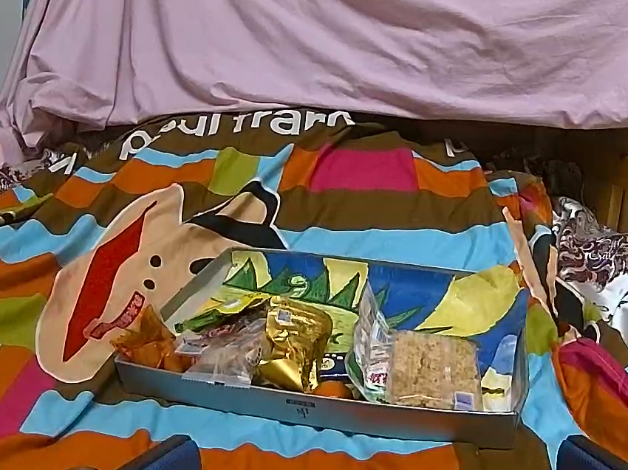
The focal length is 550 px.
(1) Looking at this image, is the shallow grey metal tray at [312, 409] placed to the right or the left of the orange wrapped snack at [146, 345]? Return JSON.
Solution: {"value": "right"}
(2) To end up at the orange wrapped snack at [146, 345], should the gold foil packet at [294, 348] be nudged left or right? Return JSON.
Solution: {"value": "left"}
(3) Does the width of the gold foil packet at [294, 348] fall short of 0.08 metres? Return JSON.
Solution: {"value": true}
